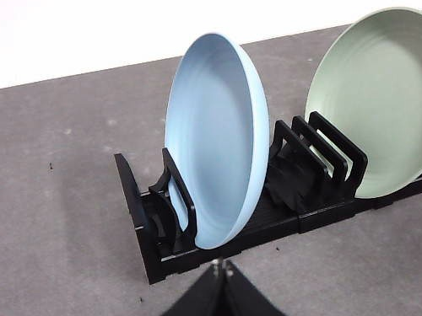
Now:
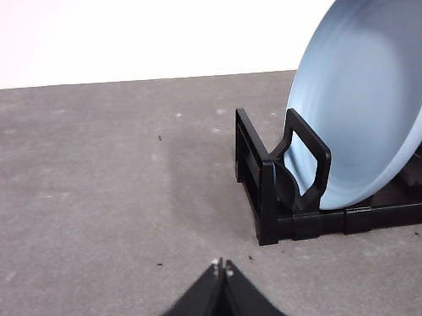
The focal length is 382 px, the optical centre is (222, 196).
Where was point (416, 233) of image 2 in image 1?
[277, 249]
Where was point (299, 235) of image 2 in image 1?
[182, 268]
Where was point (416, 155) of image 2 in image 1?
[281, 168]
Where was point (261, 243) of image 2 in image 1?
[150, 282]
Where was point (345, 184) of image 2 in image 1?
[214, 220]
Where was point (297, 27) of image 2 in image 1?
[180, 12]
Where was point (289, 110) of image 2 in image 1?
[164, 150]
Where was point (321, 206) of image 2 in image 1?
[197, 243]
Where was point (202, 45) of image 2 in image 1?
[84, 40]
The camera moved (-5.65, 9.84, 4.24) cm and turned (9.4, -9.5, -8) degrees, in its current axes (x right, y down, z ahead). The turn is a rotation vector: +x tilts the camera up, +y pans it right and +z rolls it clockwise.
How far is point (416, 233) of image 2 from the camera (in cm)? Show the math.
Same point in image 1: (277, 249)
Lens distortion: small
Corrected for the turn = (277, 249) rotated by (-9.4, 9.5, 8) degrees = (334, 331)
Disparity in y = 331 - 233 = 98 px
Pixels from centre = 331 - 196 = 135 px
Depth = (focal length · move down - pixels from centre · move ahead) / disparity = (382 · 9.84 - 135 · 4.24) / 98 = (3758.88 - 572.4) / 98 = 3186.48 / 98 = 32.5 cm
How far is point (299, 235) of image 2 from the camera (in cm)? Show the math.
Same point in image 1: (182, 268)
Lens distortion: small
Corrected for the turn = (182, 268) rotated by (-9.4, 9.5, 8) degrees = (231, 333)
Disparity in y = 333 - 235 = 98 px
Pixels from centre = 333 - 196 = 137 px
Depth = (focal length · move down - pixels from centre · move ahead) / disparity = (382 · 9.84 - 137 · 4.24) / 98 = (3758.88 - 580.88) / 98 = 3178 / 98 = 32.4 cm
